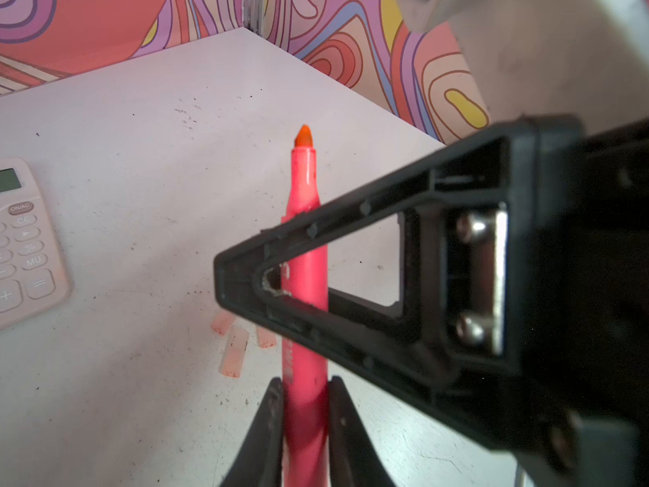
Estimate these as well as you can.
[request] the depth at pixel [153, 113] (centimetres)? Roughly is fine. Write numbers in words.
[reply] Thirty-eight centimetres.
[request] Pixel [87, 108] is how far from the camera (centimetres)? Roughly is fine. Write numbers in words.
[reply] Thirty-five centimetres.
[request] Pixel [297, 156] or pixel [38, 99], which one's closer?
[reply] Pixel [297, 156].
[request] How far off is pixel [297, 156] from pixel [87, 108] (centimetres)? Roughly is fine. Write numbers in words.
[reply] Forty-four centimetres.
